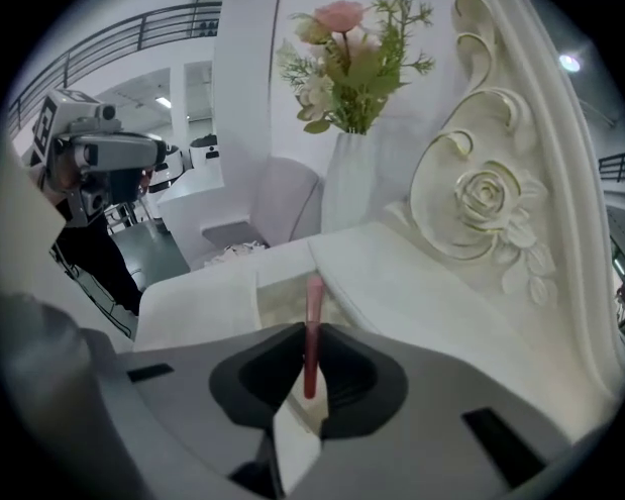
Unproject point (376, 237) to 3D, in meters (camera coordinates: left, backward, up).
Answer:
(-0.087, -0.198, 0.017)

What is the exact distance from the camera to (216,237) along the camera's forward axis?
0.737 meters

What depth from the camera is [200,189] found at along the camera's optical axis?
2.047 feet

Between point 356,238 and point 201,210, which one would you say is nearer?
point 356,238

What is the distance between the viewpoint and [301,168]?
0.423 meters

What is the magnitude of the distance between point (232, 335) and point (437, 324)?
225mm

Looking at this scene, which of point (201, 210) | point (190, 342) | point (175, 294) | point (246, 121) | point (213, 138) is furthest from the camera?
point (213, 138)

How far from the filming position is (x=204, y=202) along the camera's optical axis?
64.7cm

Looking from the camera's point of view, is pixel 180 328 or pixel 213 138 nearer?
pixel 180 328

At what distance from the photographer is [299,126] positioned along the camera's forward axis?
39.8cm

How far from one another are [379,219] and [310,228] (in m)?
0.218

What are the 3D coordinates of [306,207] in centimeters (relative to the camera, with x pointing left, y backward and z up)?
(1.6, -38.9, 11.1)

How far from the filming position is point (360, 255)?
169 millimetres

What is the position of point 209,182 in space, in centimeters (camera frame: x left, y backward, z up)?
(56.3, -70.0, 36.9)

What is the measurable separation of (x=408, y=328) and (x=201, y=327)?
9.50 inches

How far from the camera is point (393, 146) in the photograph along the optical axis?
0.629ft

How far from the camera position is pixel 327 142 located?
0.317m

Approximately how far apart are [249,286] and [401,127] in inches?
13.28

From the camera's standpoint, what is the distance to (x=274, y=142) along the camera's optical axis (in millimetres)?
597

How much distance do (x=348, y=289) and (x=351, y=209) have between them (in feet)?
0.415

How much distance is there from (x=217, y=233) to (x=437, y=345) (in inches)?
35.31

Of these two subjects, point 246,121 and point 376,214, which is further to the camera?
point 246,121

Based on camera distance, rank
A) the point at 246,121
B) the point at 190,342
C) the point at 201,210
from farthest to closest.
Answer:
1. the point at 201,210
2. the point at 246,121
3. the point at 190,342
